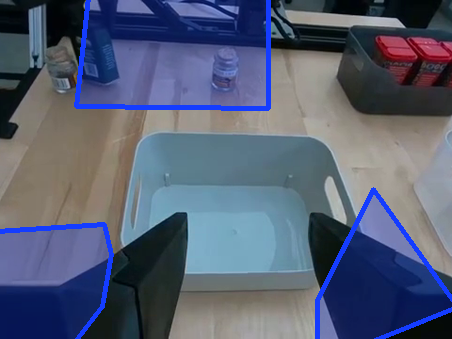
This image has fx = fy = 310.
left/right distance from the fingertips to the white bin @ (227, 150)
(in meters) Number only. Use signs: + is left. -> +0.003
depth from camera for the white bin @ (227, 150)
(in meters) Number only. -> 0.328
